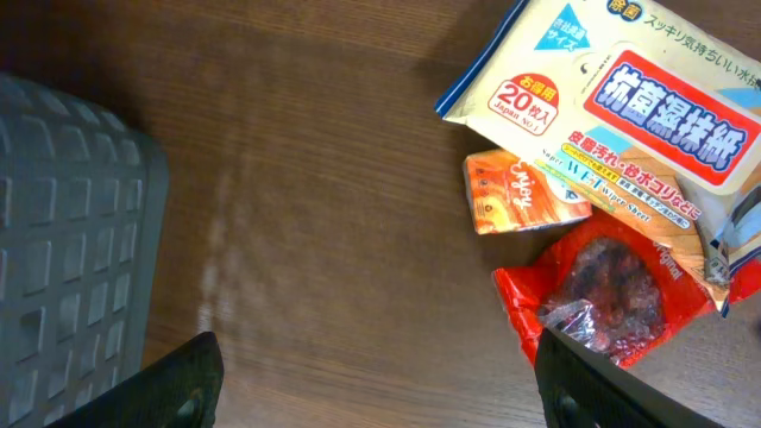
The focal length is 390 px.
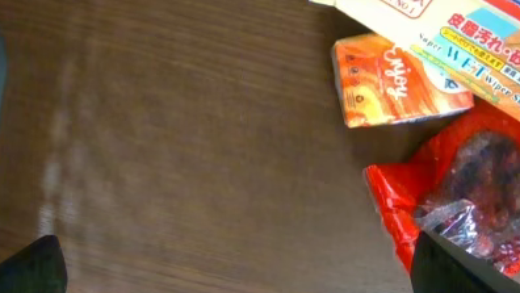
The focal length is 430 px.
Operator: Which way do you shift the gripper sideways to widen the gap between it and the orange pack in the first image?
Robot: left
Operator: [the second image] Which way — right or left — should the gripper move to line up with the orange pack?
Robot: right
